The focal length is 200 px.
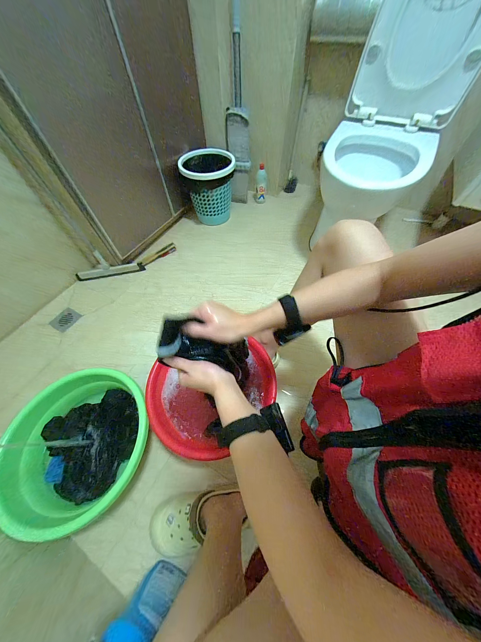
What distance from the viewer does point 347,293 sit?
0.316 meters

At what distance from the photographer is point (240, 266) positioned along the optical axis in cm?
98.2

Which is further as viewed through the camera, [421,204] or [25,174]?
[421,204]

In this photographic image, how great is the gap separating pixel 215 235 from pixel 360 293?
95.0 cm

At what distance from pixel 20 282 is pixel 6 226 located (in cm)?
20.7

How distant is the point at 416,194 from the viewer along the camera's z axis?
98.2cm

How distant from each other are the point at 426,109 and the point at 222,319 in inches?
42.96

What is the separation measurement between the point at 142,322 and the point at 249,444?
733mm

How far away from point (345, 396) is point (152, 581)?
0.537 metres

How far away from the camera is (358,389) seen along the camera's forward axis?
300mm

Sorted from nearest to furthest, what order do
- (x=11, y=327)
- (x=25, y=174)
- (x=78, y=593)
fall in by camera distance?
(x=78, y=593)
(x=25, y=174)
(x=11, y=327)

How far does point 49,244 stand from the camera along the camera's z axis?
0.832 meters

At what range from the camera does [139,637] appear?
1.016 ft

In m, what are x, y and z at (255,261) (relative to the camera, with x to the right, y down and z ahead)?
(0.073, -0.290, 1.000)

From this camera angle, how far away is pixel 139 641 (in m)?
0.306

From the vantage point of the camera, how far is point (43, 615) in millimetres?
352

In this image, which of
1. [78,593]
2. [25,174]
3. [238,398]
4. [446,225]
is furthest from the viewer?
[446,225]

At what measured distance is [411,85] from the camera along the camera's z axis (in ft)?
2.330

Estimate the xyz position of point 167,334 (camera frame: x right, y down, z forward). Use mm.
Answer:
(-114, 22, 320)

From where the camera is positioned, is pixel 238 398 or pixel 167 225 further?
pixel 167 225

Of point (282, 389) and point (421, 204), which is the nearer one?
point (282, 389)

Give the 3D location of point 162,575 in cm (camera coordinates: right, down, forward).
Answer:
(-16.6, 54.0, 43.2)

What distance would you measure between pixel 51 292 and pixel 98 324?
0.285 metres
